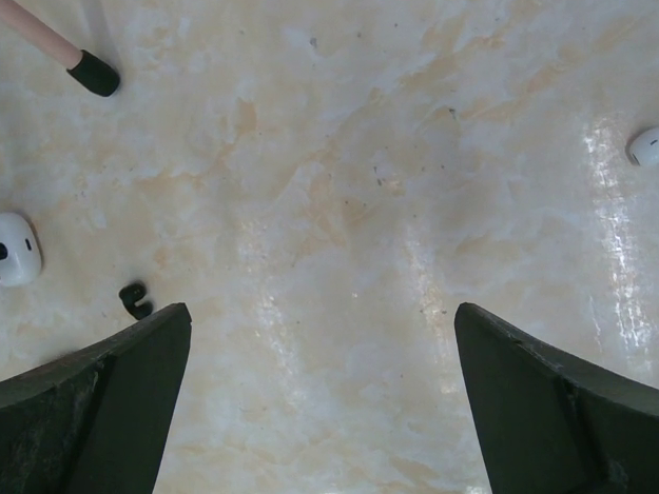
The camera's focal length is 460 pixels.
**Estimate the distance from the camera to the surface at <152, 450>.
A: 0.063 m
B: 0.218 m
C: 0.117 m**
C

**Measure the surface at <387, 296> to the surface at <525, 144>, straight line.
A: 0.109 m
B: 0.063 m**
A

**What's the depth of the surface at <219, 311> in this frame?
A: 0.098 m
B: 0.172 m
C: 0.056 m
D: 0.303 m**
D

**quick check: the surface at <638, 459> or the surface at <525, 144> closer to cam?
A: the surface at <638, 459>
B: the surface at <525, 144>**
A

